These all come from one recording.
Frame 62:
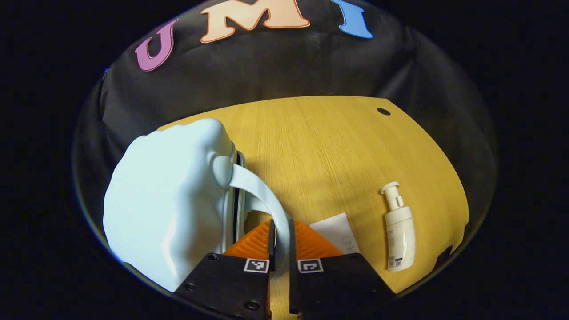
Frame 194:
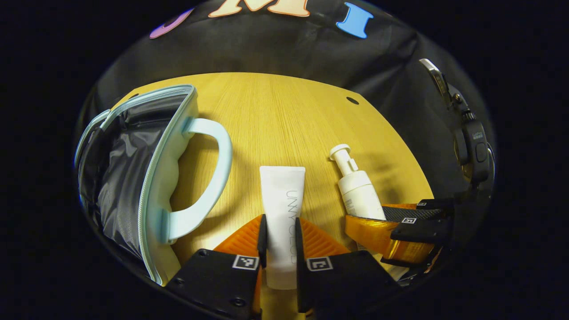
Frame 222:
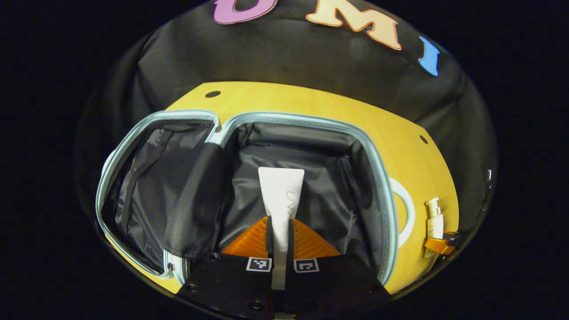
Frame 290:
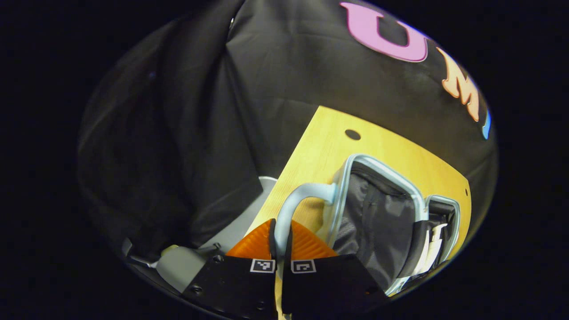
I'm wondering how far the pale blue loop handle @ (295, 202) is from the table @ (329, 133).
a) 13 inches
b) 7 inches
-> a) 13 inches
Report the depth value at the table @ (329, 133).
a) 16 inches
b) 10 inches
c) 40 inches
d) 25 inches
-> a) 16 inches
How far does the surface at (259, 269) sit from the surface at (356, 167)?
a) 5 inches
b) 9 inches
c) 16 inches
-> b) 9 inches
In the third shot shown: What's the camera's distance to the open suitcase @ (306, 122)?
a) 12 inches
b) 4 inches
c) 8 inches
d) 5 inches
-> c) 8 inches
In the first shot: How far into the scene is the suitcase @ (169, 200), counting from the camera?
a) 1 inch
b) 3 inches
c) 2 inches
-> b) 3 inches
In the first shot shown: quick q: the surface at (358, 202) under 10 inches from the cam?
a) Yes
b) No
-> a) Yes
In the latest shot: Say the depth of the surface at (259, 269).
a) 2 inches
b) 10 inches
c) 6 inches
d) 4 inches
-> a) 2 inches
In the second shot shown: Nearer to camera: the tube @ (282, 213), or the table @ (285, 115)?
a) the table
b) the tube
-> b) the tube
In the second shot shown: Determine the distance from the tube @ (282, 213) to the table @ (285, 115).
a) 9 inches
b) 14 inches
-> a) 9 inches
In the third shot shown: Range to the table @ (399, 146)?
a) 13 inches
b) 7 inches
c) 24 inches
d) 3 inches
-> a) 13 inches
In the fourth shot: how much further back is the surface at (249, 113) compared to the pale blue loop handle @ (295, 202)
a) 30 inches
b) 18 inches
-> b) 18 inches
